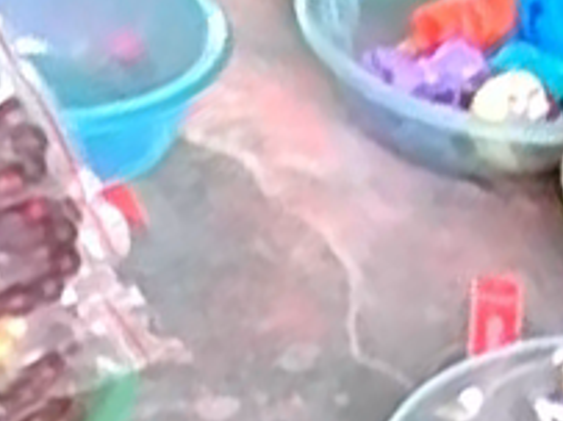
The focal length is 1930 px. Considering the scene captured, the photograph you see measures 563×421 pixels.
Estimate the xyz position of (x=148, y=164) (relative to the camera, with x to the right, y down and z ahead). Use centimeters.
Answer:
(-7.6, -2.6, 110.0)

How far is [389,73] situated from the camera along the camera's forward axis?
1141 millimetres

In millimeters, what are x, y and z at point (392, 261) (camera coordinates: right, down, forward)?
(62, 29, 1082)

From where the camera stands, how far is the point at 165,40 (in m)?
1.226

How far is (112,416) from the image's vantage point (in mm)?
846

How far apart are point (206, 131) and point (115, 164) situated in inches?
4.27

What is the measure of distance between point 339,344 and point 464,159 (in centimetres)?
18.0

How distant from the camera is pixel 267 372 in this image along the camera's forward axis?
0.989 meters

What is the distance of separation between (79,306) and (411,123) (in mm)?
350

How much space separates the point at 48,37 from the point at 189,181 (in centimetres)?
13.9

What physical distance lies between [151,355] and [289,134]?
1.150 feet

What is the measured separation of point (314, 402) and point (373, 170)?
214mm

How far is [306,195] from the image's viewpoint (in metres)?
1.121

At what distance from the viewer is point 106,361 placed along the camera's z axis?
84.1 centimetres

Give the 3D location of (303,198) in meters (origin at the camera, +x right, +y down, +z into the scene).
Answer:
(0.013, -0.007, 1.119)

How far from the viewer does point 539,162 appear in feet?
3.750

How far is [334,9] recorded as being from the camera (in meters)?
1.217

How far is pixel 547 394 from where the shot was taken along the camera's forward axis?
34.23 inches
